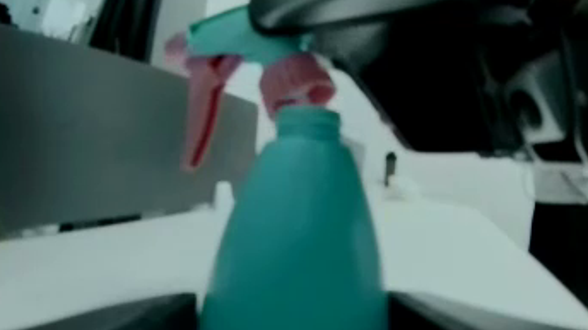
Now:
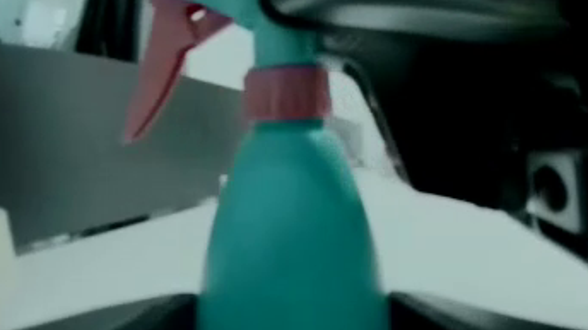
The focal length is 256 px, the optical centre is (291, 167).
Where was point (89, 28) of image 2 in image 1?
[106, 24]
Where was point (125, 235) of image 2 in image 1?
[117, 232]
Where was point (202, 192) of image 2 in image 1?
[199, 196]
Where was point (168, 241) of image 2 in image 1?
[159, 243]
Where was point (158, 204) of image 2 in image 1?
[151, 204]
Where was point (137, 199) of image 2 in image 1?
[134, 197]
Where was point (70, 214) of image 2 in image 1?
[67, 206]
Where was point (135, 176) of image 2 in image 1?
[134, 175]
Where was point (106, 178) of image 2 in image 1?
[104, 173]
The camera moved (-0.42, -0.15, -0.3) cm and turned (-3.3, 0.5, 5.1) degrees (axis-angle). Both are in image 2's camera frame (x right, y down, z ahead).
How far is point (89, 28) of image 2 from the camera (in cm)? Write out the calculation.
Match in image 1: (106, 24)
Lens distortion: too large to triangulate
Estimated depth ≈ 75.3 cm
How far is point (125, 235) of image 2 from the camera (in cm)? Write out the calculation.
Match in image 1: (117, 232)
Lens distortion: too large to triangulate
Estimated depth ≈ 32.3 cm
